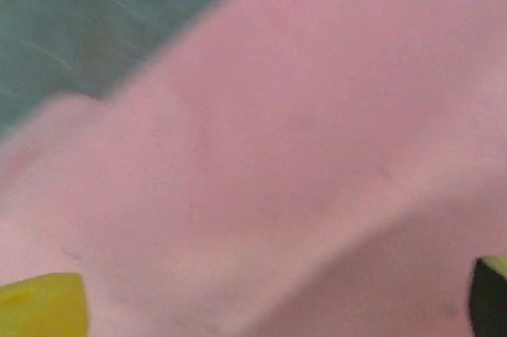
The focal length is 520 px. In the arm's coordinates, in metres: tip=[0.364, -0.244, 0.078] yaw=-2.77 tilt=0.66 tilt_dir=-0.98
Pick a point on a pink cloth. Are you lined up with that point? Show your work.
Pink cloth: at (449, 79)
Going straight down, the gripper lands at: (314, 246)
Gap right in the image ≈ 0.043 m
Gap up in the image ≈ 0.049 m
Image right, in the arm's axes = (cos(yaw), sin(yaw)) = (cos(-2.77), sin(-2.77)) = (-0.932, -0.363)
Image up, in the arm's axes = (-sin(yaw), cos(yaw)) = (0.363, -0.932)
Move = gap right × image right + gap up × image up = 0.043 × (-0.932, -0.363) + 0.049 × (0.363, -0.932) = (-0.022, -0.061) m
New position = tip + move = (0.364, -0.244) + (-0.022, -0.061) = (0.342, -0.305) m
Distance to move = √((-0.022)² + (-0.061)²) = 0.065 m
Lined up (within 0.02 m)? 0.065 ≥ 0.02, so no
